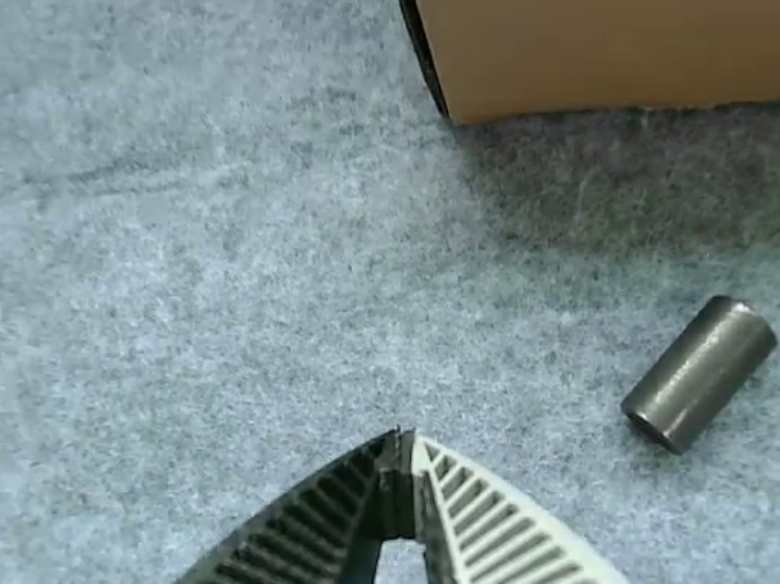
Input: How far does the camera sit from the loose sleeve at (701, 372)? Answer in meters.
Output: About 0.151 m.
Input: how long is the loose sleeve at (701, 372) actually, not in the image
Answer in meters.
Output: About 0.035 m.
